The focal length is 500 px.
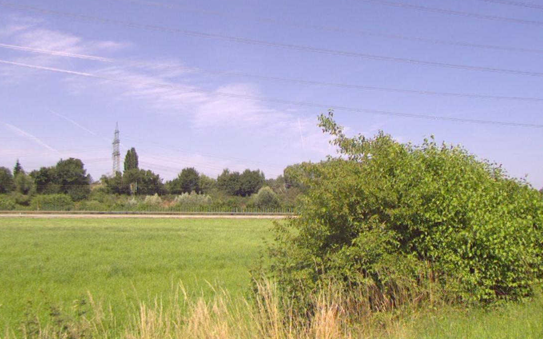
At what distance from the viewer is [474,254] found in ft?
31.7

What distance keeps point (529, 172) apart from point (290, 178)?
5567 mm

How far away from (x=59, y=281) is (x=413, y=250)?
13.7 m

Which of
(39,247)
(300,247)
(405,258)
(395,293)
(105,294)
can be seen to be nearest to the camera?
(405,258)

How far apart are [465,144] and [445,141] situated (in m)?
0.49

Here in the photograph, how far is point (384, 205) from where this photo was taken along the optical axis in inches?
344

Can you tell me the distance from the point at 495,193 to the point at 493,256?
1477 mm

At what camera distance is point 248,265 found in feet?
24.1

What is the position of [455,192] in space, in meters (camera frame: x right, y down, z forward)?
(3.55, 0.43, 9.84)

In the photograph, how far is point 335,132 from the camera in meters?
10.3

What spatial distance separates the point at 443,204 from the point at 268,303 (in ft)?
23.0

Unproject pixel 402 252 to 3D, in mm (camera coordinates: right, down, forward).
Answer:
(2266, 1394, 8670)

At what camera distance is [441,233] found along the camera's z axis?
911 centimetres

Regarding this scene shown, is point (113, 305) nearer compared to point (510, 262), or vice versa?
point (510, 262)

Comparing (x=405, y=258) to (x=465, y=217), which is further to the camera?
(x=465, y=217)

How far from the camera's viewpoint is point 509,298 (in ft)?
34.5

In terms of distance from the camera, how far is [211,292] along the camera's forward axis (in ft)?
54.0

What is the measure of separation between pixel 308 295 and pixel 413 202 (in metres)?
2.52

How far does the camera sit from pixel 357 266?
7.74 metres

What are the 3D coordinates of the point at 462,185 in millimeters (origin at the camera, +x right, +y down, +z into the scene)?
(3914, 320, 10438)

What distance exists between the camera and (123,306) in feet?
43.6

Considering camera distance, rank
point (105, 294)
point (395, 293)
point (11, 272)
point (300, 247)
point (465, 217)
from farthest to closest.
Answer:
1. point (11, 272)
2. point (105, 294)
3. point (465, 217)
4. point (300, 247)
5. point (395, 293)

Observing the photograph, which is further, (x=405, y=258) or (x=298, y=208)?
(x=298, y=208)
